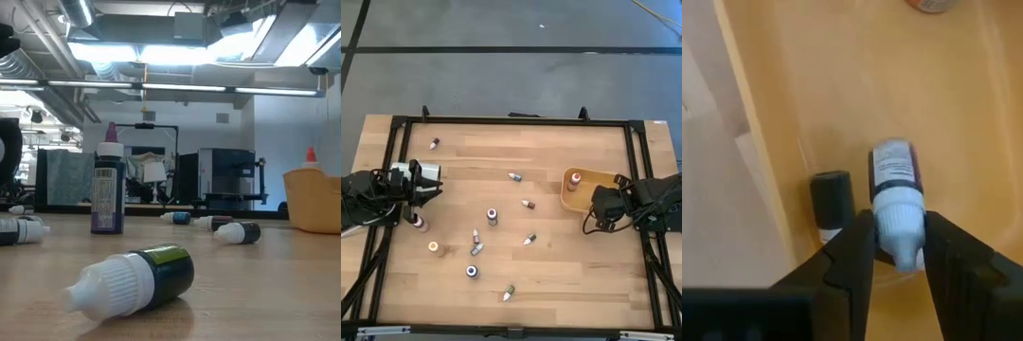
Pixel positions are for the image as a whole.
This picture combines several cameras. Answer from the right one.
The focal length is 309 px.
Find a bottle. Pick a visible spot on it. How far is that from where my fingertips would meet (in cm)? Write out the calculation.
Where the fingertips would meet: pixel (902, 222), depth ≈ 10.9 cm
Bottle: pixel (895, 190), depth ≈ 9.9 cm
Ahead = object depth - fingertip depth = 9.9 - 10.9 = -1.0 cm
Right of the fingertips ≈ -0.3 cm
Down from the fingertips ≈ -1.2 cm
Distance = sqrt(ahead^2 + right^2 + down^2) = sqrt((-1.0)^2 + (-0.3)^2 + (-1.2)^2) = 1.6 cm
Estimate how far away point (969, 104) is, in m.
0.161
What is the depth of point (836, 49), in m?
0.147
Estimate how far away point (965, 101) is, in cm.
16.0
